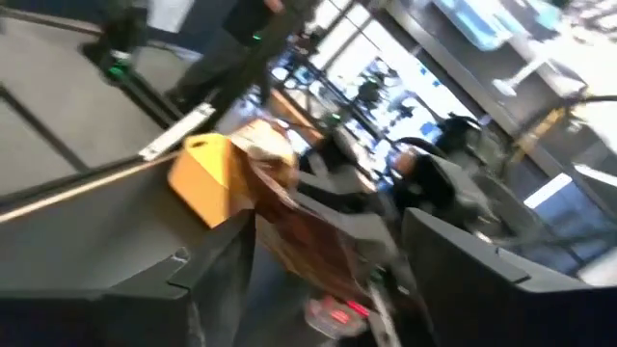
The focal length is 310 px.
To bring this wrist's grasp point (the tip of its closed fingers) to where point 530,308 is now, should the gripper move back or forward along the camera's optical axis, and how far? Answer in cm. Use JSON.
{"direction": "back", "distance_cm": 5.3}

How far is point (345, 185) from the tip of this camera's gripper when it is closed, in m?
0.106

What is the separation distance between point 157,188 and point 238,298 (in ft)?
1.502

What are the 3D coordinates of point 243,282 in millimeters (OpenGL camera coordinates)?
(-18, -32, -89)

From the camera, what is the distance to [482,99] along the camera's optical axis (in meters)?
3.493

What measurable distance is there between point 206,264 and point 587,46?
3986 mm

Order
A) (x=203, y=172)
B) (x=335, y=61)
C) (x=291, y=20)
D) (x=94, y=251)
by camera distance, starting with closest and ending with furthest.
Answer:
(x=94, y=251), (x=203, y=172), (x=291, y=20), (x=335, y=61)

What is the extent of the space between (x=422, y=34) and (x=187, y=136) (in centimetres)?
352.7

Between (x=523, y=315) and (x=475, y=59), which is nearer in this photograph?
(x=523, y=315)

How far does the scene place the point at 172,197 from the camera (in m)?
0.499

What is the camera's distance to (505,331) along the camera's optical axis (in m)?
0.062

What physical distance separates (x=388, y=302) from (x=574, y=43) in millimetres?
3863

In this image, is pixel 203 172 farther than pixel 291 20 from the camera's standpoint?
No

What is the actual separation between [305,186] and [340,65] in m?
3.378

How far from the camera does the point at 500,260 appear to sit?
0.228 ft

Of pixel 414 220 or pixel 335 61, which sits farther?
pixel 335 61

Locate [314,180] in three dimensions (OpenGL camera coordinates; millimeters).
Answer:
(5, -6, -196)

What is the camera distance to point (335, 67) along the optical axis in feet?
11.000

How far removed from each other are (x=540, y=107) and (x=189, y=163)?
4.113 meters

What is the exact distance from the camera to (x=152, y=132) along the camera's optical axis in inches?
23.22

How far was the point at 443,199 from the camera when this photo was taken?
0.200m

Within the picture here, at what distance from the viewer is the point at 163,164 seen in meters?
0.546

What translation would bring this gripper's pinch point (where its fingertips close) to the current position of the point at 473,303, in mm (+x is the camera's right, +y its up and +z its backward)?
(28, -12, 38)

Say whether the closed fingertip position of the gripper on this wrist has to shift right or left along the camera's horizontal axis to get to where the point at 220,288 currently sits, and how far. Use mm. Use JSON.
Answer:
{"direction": "left", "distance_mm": 30}

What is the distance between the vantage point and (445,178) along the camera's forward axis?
202 millimetres

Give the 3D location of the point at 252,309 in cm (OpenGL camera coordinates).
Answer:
(-7.9, -19.9, -44.9)

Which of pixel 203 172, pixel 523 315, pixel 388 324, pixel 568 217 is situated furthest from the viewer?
pixel 568 217
